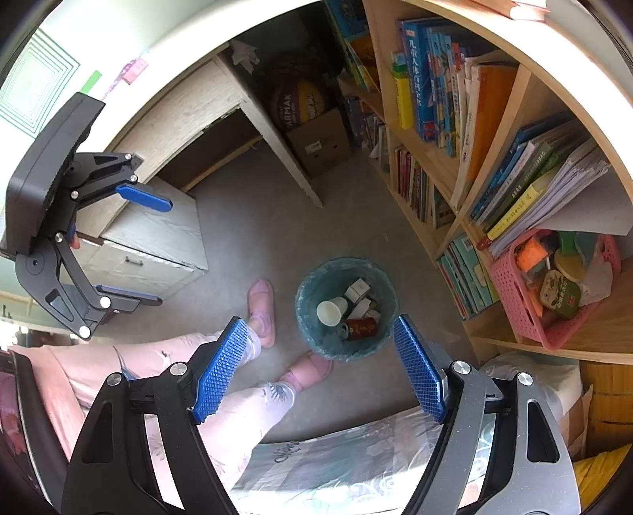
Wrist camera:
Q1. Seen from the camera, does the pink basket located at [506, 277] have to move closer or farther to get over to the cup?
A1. farther

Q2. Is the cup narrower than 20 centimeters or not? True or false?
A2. true

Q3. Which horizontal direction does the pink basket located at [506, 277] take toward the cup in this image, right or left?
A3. left

